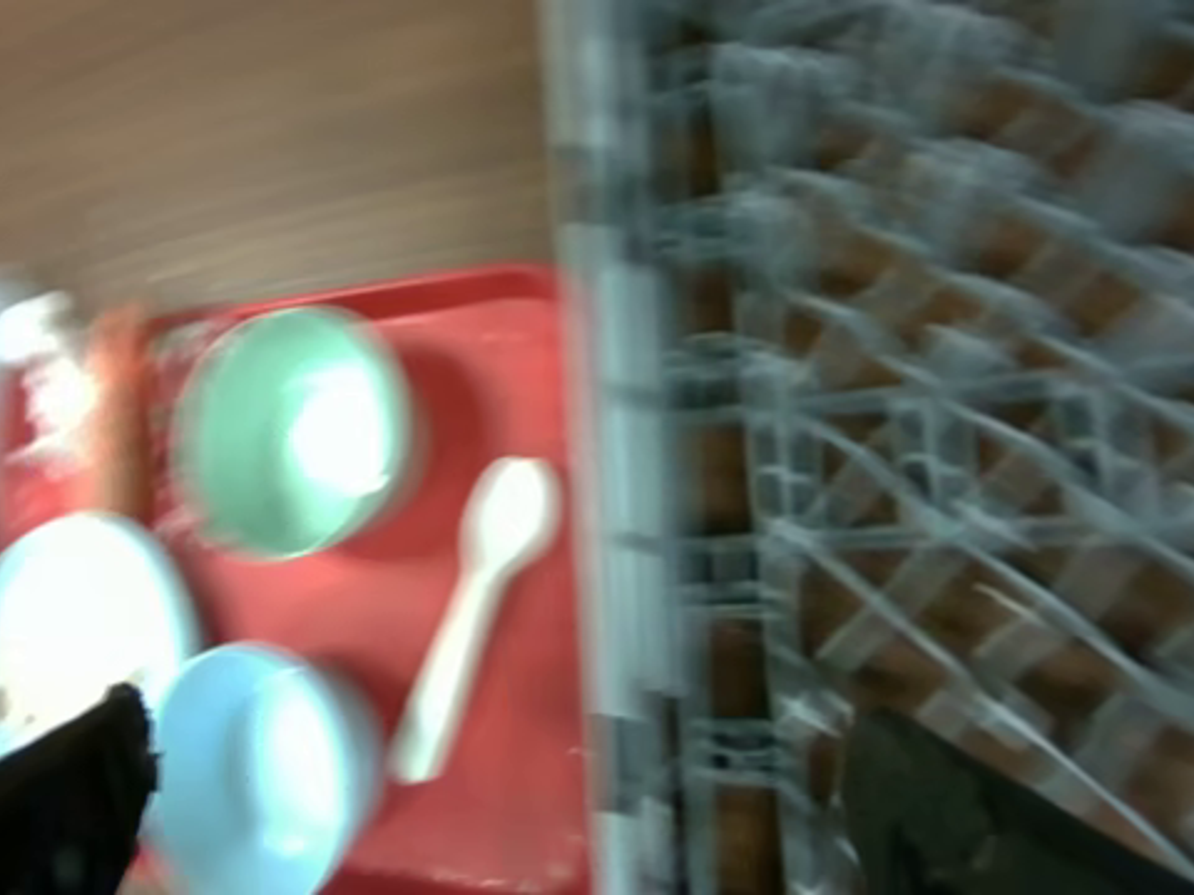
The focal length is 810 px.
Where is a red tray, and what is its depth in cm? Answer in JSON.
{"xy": [478, 831], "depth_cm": 35.9}
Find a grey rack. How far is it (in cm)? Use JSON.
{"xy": [931, 210], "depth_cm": 31.2}
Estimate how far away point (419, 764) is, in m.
0.369
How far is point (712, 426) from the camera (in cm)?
33.6
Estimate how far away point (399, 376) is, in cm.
40.7
